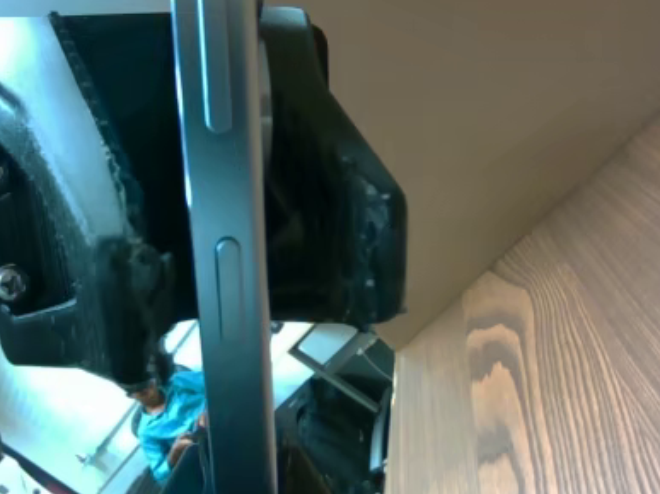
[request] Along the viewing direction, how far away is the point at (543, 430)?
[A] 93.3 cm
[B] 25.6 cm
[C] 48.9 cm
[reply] [C] 48.9 cm
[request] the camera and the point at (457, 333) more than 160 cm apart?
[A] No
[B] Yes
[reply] [A] No
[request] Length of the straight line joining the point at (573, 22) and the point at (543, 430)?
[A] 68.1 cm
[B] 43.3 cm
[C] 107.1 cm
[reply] [B] 43.3 cm
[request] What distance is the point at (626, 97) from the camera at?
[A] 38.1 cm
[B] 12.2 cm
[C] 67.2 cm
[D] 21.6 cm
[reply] [C] 67.2 cm
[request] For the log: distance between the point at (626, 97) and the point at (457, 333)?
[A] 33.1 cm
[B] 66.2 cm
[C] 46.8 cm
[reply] [A] 33.1 cm
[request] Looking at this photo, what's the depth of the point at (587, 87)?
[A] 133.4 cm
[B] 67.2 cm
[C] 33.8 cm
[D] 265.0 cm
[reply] [B] 67.2 cm
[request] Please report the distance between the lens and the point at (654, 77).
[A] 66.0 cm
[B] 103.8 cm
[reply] [A] 66.0 cm
